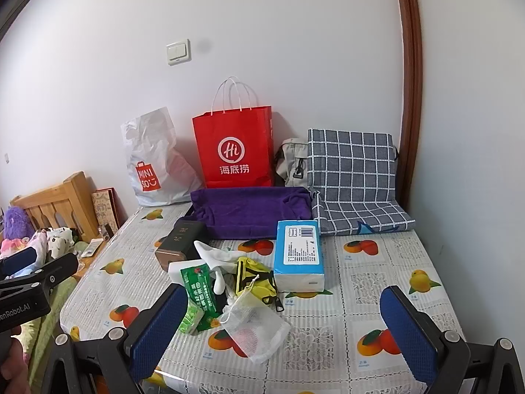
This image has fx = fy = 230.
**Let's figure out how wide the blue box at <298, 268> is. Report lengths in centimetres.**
about 8.9 cm

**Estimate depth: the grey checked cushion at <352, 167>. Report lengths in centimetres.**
about 62.2 cm

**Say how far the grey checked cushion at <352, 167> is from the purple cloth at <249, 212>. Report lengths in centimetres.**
about 32.2 cm

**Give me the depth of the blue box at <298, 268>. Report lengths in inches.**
about 15.4 in

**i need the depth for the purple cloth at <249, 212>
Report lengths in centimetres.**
about 64.5 cm

